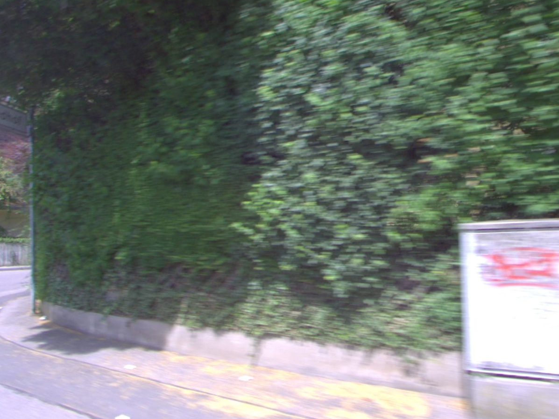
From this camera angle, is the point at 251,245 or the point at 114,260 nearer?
the point at 251,245

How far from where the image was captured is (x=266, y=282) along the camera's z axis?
172 inches

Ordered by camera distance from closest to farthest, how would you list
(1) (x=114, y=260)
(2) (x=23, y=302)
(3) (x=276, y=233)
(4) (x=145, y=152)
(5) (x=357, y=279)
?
(5) (x=357, y=279)
(3) (x=276, y=233)
(4) (x=145, y=152)
(1) (x=114, y=260)
(2) (x=23, y=302)

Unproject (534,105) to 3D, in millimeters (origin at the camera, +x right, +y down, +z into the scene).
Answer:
(1696, -668, 2870)

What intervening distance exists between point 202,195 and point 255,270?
0.90 metres

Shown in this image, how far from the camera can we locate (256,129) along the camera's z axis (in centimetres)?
418

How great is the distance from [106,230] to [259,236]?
8.00ft

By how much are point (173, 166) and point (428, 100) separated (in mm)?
2694

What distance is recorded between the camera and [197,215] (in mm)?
4714

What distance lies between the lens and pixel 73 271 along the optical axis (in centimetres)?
665

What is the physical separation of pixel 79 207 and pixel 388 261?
4.36 metres

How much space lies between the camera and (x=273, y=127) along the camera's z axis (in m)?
4.08

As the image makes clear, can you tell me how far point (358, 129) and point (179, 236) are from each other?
229 cm

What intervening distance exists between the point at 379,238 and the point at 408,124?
900mm

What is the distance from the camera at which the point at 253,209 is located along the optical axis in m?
4.20

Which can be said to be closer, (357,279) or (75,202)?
(357,279)

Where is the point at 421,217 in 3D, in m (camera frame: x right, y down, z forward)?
(1.09, 0.06, 3.42)

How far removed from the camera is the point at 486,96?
3057 millimetres

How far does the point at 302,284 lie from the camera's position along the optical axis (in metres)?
4.15

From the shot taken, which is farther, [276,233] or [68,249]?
[68,249]

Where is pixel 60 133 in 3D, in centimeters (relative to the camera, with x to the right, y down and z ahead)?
(-349, -117, 806)

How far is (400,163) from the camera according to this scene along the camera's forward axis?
3490mm

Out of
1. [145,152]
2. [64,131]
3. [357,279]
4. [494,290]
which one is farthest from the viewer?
[64,131]
